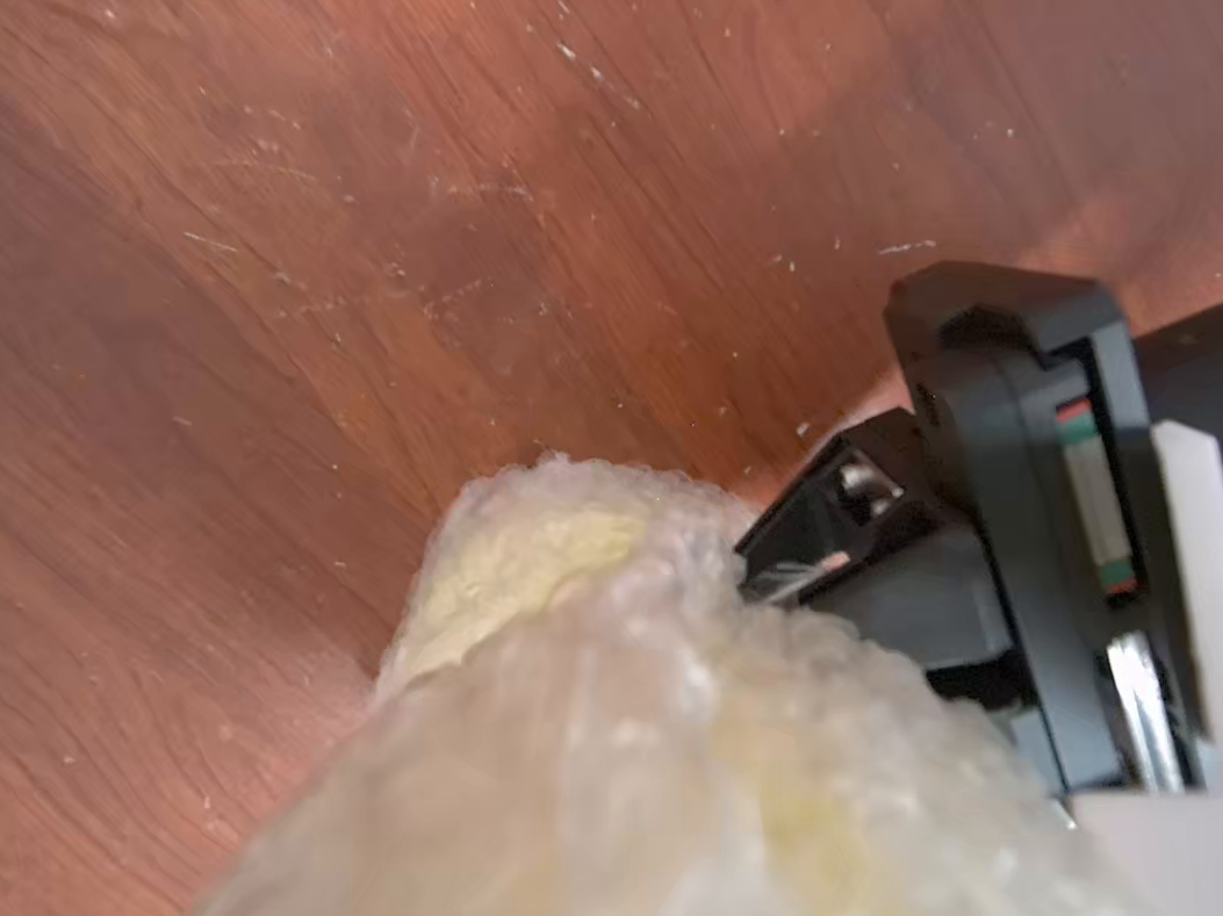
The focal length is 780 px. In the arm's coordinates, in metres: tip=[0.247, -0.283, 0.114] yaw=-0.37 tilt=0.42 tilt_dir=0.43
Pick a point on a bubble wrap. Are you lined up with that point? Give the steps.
Bubble wrap: pixel (659, 841)
Spot straight below the gripper: (509, 546)
Offset right in the picture ≈ -0.004 m
Offset up in the picture ≈ 0.016 m, after correcting for the viewing angle (in raw pixels, the point is below the landing spot)
Picture right, in the arm's axes = (cos(yaw), sin(yaw)) = (cos(-0.37), sin(-0.37)) = (0.932, -0.362)
Picture up, in the arm's axes = (-sin(yaw), cos(yaw)) = (0.362, 0.932)
Move = offset right × picture right + offset up × picture up = -0.004 × (0.932, -0.362) + 0.016 × (0.362, 0.932) = (0.002, 0.016) m
Goal = tip + move = (0.247, -0.283) + (0.002, 0.016) = (0.249, -0.267) m
Distance to move = √(0.002² + 0.016²) = 0.016 m
Lined up (within 0.02 m)? 0.016 < 0.02, so yes
